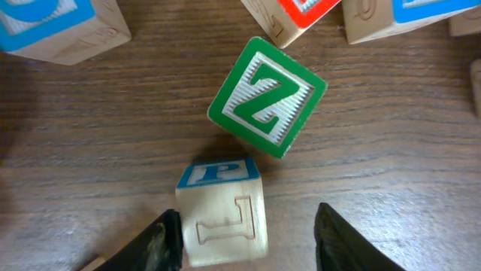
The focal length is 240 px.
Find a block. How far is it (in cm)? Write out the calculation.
Location: (271, 92)
Opposite edges: (241, 138), (291, 60)
Span in pixels = √((291 - 241)² + (138 - 60)²) = 93 px
Real span ≈ 3.0 cm
Distance from the camera = focal length · real span / span in pixels = 240 · 3.0 / 93 = 7.7 cm
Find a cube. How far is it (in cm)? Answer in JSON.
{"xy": [57, 31], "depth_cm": 7.5}
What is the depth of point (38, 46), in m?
0.079
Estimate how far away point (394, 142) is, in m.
0.119
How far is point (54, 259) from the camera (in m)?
0.118
